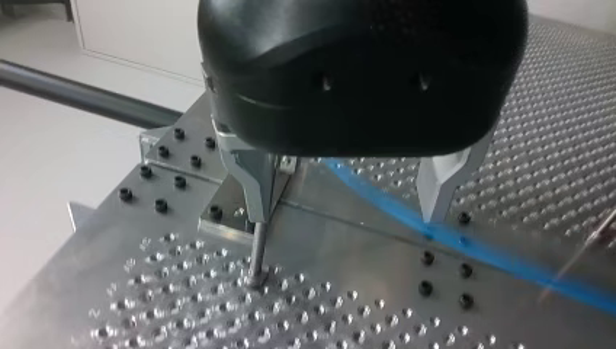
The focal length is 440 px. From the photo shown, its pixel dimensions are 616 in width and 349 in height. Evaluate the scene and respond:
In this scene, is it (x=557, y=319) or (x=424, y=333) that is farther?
(x=557, y=319)

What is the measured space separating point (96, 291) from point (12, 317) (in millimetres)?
47

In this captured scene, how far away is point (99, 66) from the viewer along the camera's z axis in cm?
177.5

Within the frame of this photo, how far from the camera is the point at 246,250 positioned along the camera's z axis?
330 mm

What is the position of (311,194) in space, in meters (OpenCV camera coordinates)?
(0.000, 0.009, 0.389)

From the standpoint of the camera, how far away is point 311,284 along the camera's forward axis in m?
0.318

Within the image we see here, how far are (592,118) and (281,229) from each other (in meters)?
0.479

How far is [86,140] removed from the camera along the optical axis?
1.470 meters

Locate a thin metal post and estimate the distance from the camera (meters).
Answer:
[256,255], 0.293 meters

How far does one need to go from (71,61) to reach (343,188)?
5.748 feet

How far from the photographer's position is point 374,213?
1.262 ft

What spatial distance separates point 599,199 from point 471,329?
0.246 meters

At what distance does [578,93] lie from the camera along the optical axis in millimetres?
642

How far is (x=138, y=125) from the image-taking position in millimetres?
490

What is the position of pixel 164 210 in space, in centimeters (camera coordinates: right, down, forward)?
(-11.5, 2.0, 34.6)

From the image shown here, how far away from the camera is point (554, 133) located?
54.2 cm

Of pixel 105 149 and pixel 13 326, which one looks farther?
pixel 105 149

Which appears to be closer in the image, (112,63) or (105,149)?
(105,149)
